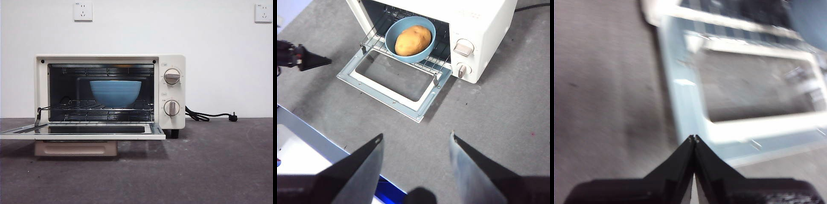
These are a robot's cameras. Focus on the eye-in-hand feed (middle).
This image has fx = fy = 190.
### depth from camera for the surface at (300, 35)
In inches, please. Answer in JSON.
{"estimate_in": 28.8}

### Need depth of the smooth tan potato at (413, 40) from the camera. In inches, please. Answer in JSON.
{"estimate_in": 17.0}

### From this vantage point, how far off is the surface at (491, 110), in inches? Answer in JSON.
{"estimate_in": 18.5}

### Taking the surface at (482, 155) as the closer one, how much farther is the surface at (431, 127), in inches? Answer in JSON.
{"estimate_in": 15.0}

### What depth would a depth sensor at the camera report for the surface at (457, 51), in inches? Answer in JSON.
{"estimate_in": 14.9}

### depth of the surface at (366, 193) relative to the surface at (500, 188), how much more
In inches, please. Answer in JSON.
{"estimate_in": 1.1}

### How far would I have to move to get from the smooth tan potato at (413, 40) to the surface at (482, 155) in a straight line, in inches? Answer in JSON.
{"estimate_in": 14.7}

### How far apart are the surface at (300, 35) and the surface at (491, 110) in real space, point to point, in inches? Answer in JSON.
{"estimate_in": 28.7}

